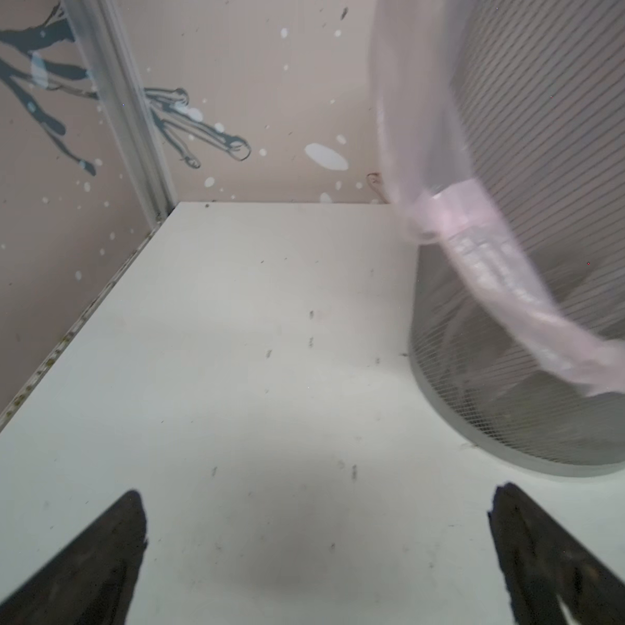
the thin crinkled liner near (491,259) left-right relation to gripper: Right.
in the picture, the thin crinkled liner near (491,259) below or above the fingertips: Above.
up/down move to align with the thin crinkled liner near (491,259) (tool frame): Up 4 centimeters.
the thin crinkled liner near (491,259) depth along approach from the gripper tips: 6 centimeters.
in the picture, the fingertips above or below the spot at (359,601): Above.
